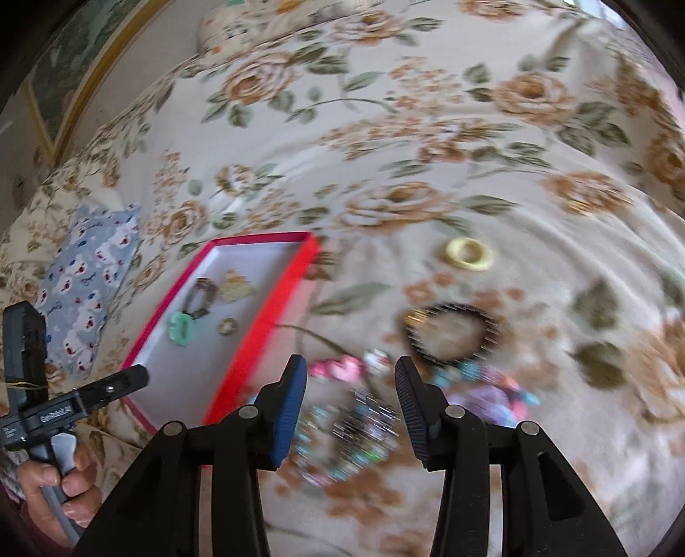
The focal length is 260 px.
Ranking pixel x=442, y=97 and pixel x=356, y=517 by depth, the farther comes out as pixel x=442, y=97.
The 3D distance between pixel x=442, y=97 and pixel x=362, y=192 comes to 27.5 cm.
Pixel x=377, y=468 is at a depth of 13.1 cm.
